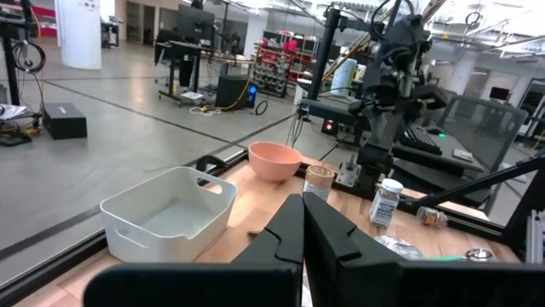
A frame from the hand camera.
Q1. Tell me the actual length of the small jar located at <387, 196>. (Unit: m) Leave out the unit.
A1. 0.12

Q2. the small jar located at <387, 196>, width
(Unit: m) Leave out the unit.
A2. 0.05

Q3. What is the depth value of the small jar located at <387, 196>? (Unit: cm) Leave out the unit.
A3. 61

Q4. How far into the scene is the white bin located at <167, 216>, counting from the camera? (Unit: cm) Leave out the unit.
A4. 52

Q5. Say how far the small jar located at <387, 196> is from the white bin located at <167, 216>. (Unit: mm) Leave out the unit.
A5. 460

